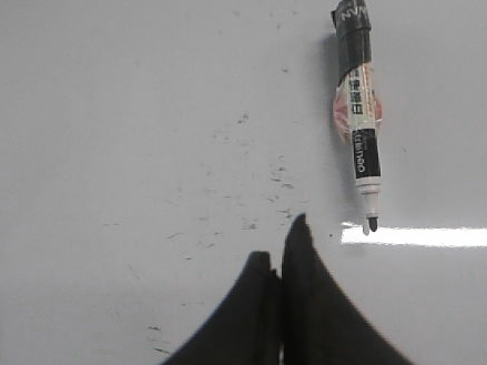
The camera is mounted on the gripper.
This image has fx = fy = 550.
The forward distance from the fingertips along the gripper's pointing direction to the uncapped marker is 20.9 cm.
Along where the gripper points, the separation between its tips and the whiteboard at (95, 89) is 24.9 cm.
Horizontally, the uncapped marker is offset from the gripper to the right.
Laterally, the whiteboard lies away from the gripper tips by 11.7 cm to the left.
